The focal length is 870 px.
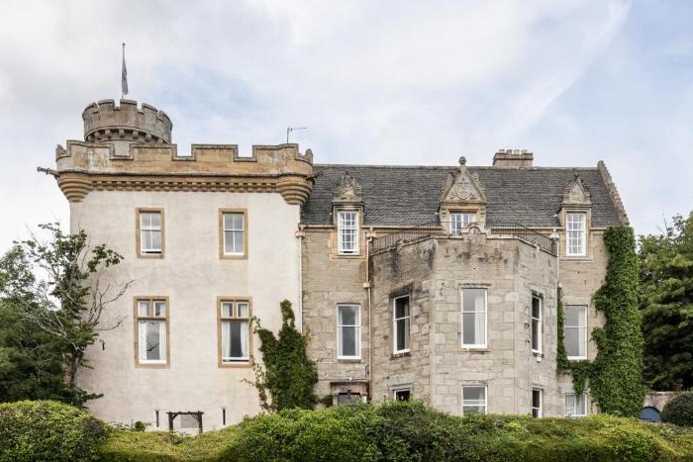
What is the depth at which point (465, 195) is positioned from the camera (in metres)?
35.2

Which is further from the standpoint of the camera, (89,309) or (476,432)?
(89,309)

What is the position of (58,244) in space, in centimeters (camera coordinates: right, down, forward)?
(-1058, 52, 3205)

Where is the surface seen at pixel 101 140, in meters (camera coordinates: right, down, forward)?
(-10.20, -3.74, 36.44)

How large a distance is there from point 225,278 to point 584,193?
49.2 feet

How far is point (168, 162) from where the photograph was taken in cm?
3390

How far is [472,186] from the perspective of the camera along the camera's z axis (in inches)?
1392

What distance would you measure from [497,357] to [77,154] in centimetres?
1756

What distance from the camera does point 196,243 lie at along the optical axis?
33605mm

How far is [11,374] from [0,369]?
61 cm

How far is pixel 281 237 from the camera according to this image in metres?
34.0

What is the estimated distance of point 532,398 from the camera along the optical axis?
31.4 m

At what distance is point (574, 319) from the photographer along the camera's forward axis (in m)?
34.7

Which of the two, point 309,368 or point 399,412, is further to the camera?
point 309,368

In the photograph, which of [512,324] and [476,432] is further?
[512,324]

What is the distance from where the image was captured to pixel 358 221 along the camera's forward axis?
114 ft

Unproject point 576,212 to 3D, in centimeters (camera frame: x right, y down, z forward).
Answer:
(942, -76, 3557)

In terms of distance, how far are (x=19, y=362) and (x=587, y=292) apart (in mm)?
21820

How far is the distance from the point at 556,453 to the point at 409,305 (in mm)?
9742

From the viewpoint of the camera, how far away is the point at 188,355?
107 feet

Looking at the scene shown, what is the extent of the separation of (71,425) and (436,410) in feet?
35.8
